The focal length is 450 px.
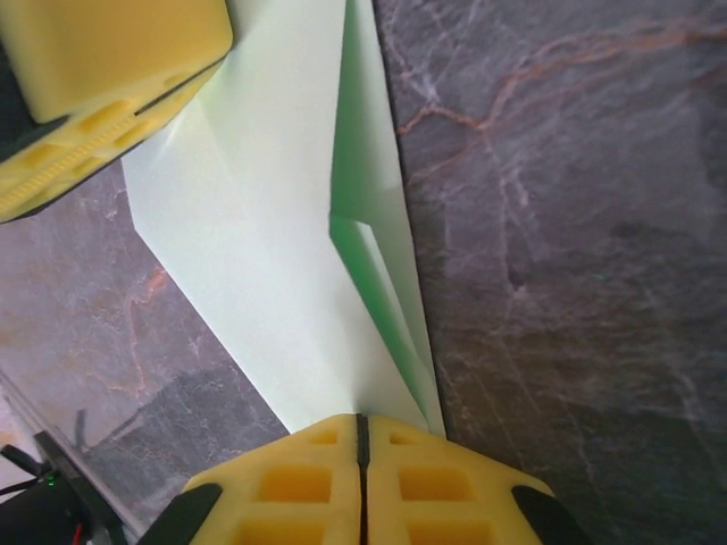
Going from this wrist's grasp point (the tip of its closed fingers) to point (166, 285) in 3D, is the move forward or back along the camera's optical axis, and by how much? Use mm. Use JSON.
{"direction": "forward", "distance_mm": 47}

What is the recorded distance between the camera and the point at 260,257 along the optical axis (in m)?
0.10

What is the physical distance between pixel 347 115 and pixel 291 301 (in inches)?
1.68

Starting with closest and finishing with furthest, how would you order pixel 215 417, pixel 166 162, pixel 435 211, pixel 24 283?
pixel 435 211, pixel 166 162, pixel 215 417, pixel 24 283

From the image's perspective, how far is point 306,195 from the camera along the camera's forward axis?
8.3 centimetres

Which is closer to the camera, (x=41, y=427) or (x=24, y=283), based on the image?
(x=24, y=283)

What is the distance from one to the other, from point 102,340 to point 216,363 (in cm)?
10.8

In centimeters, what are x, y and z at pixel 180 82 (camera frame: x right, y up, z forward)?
(-3.3, 3.3, 7.8)

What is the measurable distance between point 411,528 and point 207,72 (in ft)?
0.27

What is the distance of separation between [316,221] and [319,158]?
0.039 feet

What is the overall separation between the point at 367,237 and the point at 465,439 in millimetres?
39

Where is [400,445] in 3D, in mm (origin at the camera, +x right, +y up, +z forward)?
(6, -30, 76)

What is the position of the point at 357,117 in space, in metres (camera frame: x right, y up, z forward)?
(-0.002, 0.024, 0.071)

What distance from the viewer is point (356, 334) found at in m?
0.09

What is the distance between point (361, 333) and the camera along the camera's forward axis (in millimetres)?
84

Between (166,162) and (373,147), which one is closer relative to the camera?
(373,147)

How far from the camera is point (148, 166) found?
122 mm

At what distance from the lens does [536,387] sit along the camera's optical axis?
0.07 meters

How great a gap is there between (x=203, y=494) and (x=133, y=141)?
0.08 metres

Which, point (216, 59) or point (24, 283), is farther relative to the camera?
point (24, 283)

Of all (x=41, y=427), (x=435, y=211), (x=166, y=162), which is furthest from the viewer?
(x=41, y=427)

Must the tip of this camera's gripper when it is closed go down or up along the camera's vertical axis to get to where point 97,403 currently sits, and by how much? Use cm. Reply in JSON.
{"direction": "down", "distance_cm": 4.3}

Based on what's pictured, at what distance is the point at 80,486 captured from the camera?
0.36 metres

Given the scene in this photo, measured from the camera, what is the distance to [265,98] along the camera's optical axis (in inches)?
3.22

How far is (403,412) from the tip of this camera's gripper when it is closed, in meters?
0.01

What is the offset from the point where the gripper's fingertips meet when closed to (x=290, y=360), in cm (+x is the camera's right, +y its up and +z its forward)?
(-1.9, 1.4, 1.1)

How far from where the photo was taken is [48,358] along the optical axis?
12.35 inches
